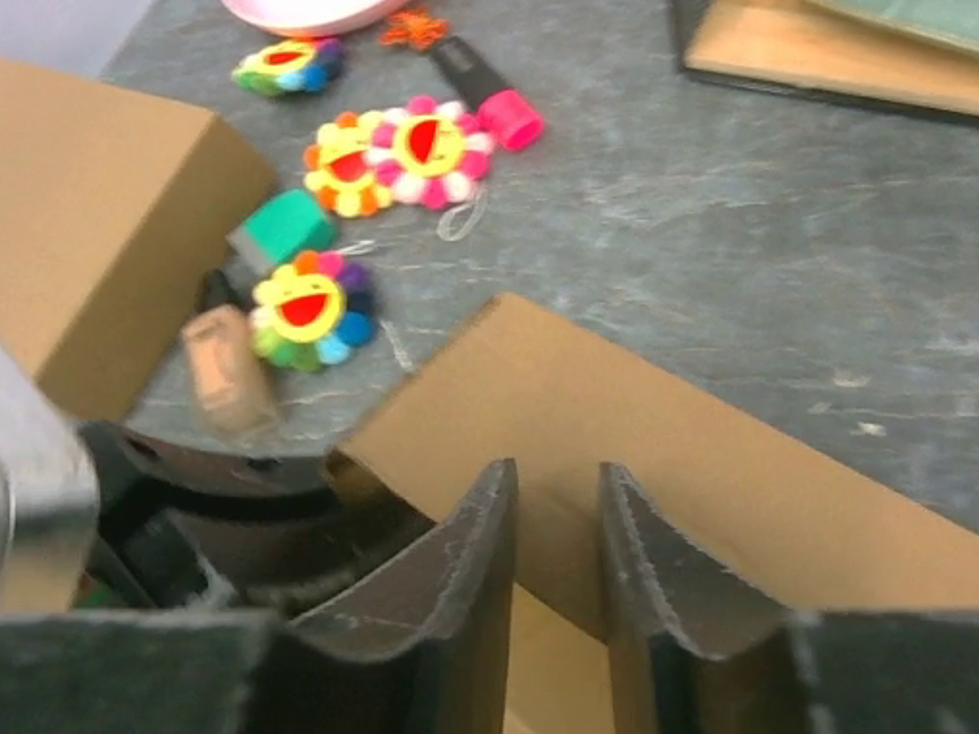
If someone accidentally deleted half the image and the part of the cardboard @ column 101, row 195 survived, which half went, left or right?
=> right
To get the cardboard @ column 101, row 195 more centred, should the arm rotate the camera a bit right?
=> no
